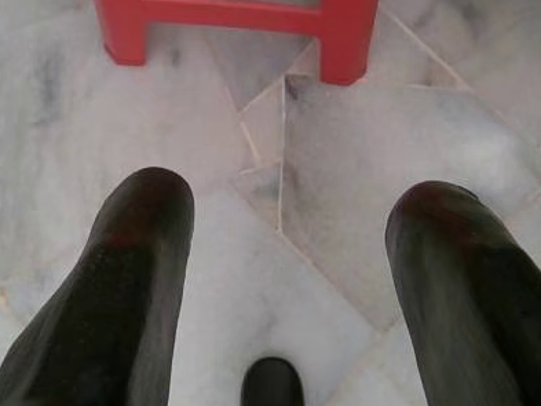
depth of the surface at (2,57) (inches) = 28.7
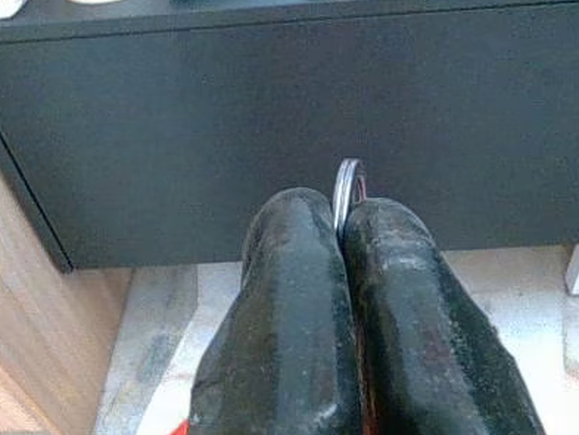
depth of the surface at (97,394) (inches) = 35.0
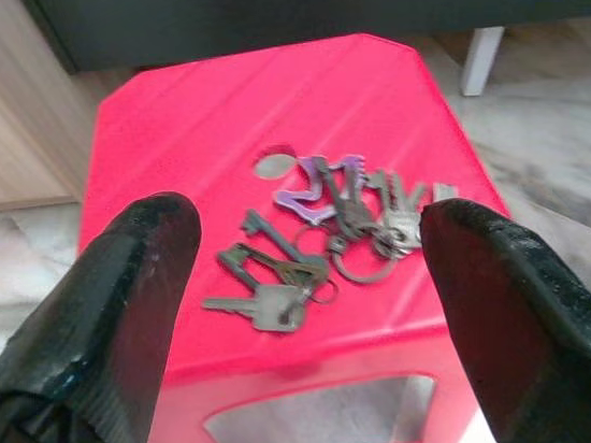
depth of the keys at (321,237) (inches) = 9.4
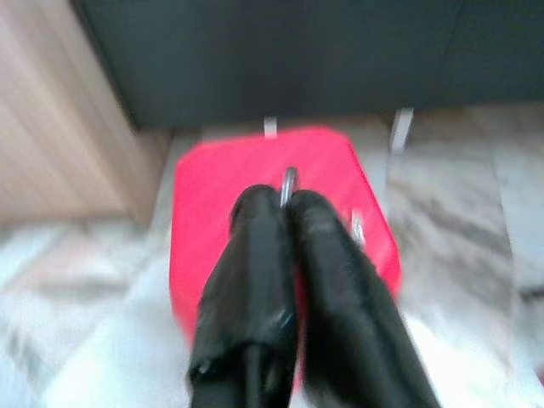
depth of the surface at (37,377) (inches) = 29.7
